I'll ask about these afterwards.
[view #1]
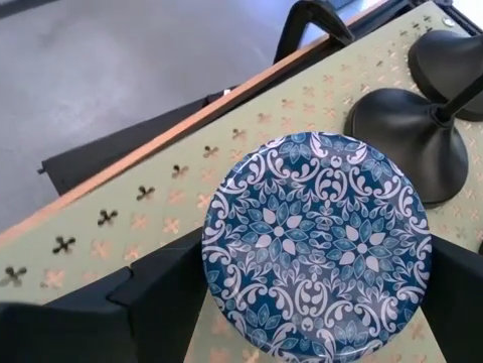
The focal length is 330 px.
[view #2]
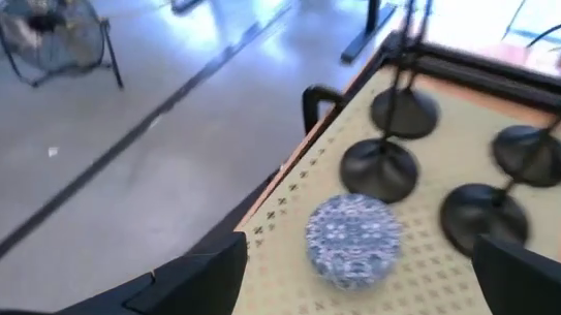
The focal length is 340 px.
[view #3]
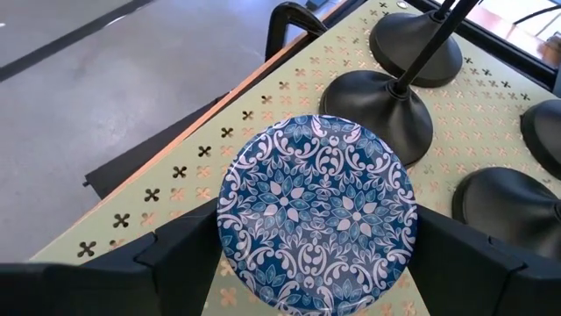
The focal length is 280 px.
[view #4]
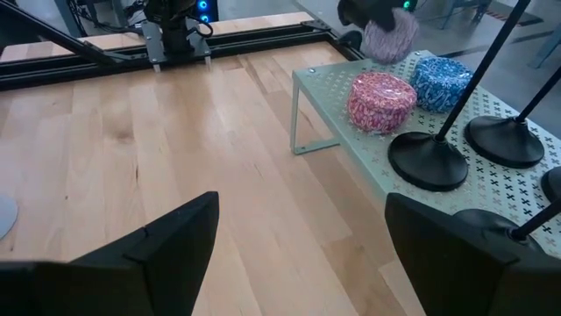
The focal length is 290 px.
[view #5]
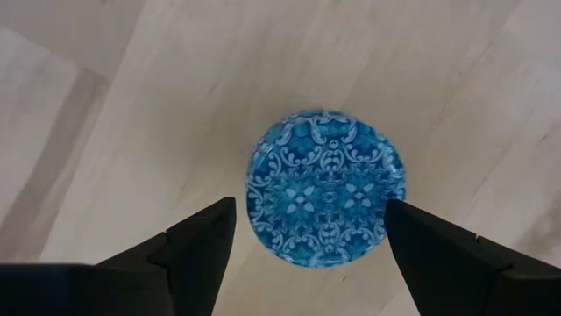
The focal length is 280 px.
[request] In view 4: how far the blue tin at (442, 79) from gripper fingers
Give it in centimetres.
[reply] 26.2
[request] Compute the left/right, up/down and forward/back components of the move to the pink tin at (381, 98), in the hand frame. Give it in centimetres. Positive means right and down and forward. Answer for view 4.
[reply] [8.3, -1.4, 16.7]
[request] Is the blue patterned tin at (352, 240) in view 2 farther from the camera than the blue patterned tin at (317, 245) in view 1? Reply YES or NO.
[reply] YES.
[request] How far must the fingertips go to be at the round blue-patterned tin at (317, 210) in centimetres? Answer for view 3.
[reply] 2.7
